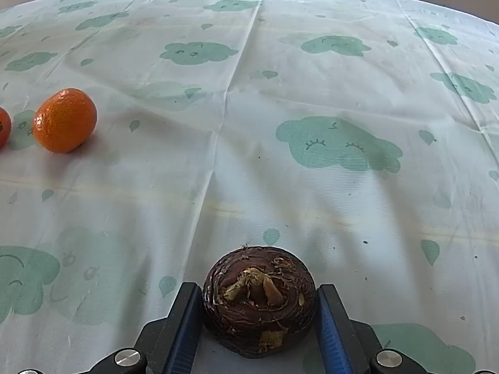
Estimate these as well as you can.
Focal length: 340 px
A person stands across from the camera looking straight at it. To that person, is the small orange at 63,124 on the right or left side of the dark brown fruit at 259,295? Format: JSON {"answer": "right"}
If a sensor reports each object's distance from the lens in meters, which reading would be higher, the dark brown fruit at 259,295 or the small orange at 63,124? Format: JSON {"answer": "the small orange"}
Pushing the small orange at 63,124 from its right side in the image, would it travel toward the middle or the edge of the photo? Format: JSON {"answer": "the edge"}
